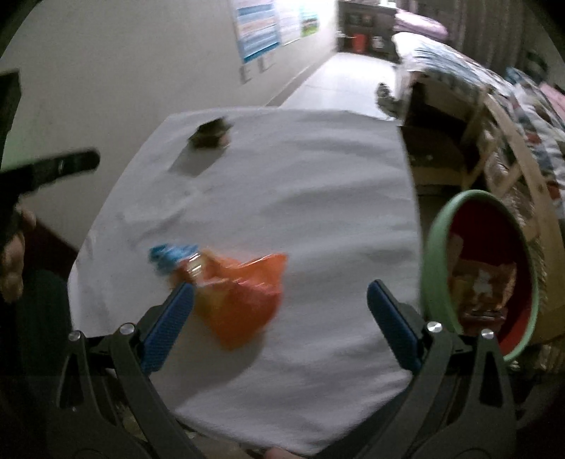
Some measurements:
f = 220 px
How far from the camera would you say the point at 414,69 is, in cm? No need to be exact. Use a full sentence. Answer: The point at 414,69 has a depth from the camera of 55 centimetres.
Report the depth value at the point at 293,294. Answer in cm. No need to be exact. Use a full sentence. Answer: The point at 293,294 sits 22 centimetres from the camera.
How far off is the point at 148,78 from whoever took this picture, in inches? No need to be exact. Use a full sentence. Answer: The distance between the lens and the point at 148,78 is 18 inches.
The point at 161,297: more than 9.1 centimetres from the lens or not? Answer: Yes.
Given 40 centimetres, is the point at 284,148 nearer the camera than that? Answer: Yes.
